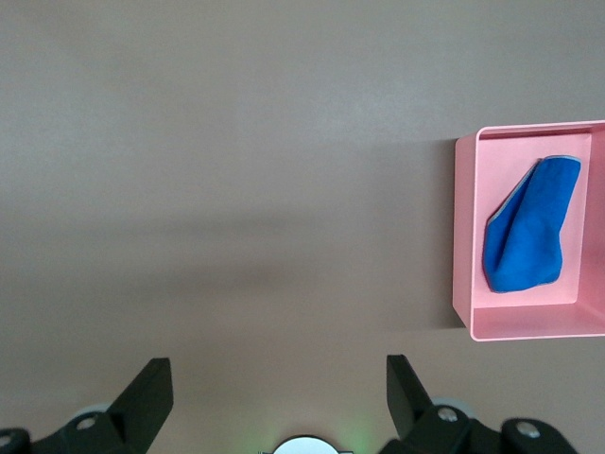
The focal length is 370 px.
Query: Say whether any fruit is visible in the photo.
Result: No, there isn't any.
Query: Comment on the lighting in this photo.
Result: The lighting is soft and somewhat dim, with faint shadows and a gentle sheen on the grey surface.
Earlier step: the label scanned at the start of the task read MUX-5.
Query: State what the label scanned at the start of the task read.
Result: The scanned label read MUX-5.
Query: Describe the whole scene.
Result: A pink container with a folded blue cloth inside sits at the right on a plain grey surface. Two black gripper fingers reach in from the bottom edge, with a pale rounded object between them. The rest of the surface is empty.
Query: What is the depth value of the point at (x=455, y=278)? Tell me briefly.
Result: About 634 mm from the camera.
